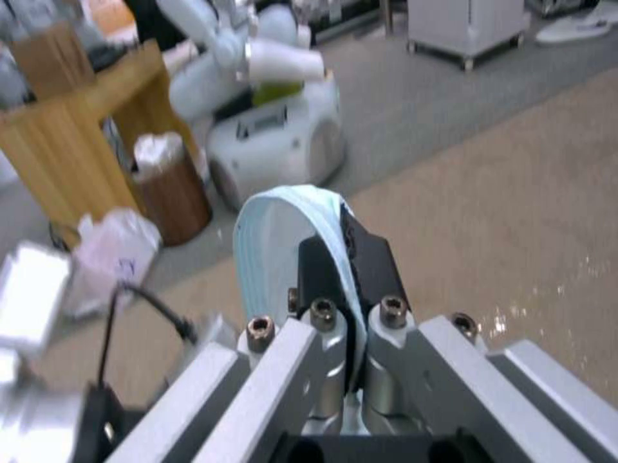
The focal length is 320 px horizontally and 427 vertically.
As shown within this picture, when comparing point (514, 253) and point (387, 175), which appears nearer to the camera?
point (514, 253)

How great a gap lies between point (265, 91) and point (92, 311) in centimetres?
82.3

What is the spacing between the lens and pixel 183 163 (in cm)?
112.1

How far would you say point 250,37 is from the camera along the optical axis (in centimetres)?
94.4

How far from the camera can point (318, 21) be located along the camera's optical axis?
2.698m

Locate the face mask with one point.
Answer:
[284, 238]

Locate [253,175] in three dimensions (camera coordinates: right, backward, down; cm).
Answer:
(-19.4, -110.4, -14.9)

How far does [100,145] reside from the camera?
1103 millimetres

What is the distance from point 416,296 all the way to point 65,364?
1003mm

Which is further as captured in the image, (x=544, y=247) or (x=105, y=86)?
(x=105, y=86)

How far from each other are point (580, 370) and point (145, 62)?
5.318ft

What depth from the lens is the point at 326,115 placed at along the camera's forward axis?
1115mm

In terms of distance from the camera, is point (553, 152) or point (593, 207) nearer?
point (593, 207)

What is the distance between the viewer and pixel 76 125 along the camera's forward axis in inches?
42.11

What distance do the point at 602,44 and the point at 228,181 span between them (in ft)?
5.076

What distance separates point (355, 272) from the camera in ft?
0.354

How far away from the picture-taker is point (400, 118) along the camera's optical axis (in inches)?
54.25

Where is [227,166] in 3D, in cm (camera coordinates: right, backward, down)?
(-28.6, -110.0, -17.2)
